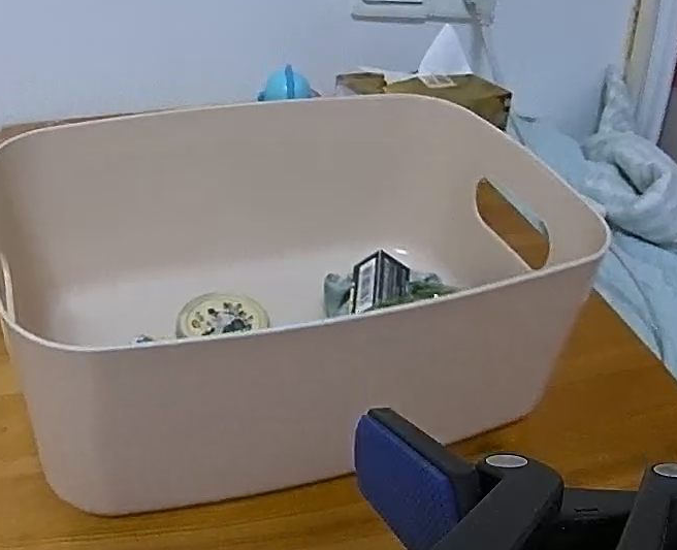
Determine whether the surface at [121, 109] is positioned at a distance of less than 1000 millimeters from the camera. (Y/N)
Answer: Y
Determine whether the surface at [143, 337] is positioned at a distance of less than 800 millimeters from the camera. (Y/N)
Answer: Y
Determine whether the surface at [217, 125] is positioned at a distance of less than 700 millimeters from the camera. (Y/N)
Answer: Y
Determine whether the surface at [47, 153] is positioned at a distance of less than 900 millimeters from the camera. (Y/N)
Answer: Y
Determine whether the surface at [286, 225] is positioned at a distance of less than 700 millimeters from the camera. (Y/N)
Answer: Y
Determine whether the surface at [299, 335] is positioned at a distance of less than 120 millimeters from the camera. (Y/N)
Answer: N
